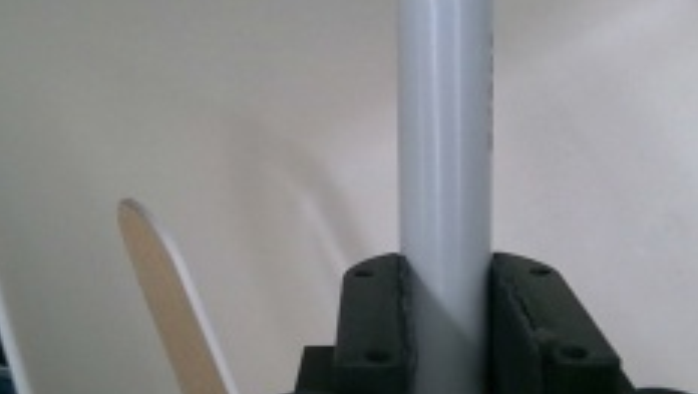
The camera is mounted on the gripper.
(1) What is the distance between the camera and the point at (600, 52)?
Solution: 22.5 cm
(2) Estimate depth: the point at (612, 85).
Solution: 22.2 cm
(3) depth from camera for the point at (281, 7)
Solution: 17.4 cm
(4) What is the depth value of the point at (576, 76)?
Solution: 22.5 cm
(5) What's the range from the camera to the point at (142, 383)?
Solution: 10.7 cm
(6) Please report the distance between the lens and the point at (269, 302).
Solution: 19.2 cm
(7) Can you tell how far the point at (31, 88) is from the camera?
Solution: 12.5 cm
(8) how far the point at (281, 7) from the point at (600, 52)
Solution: 11.5 cm
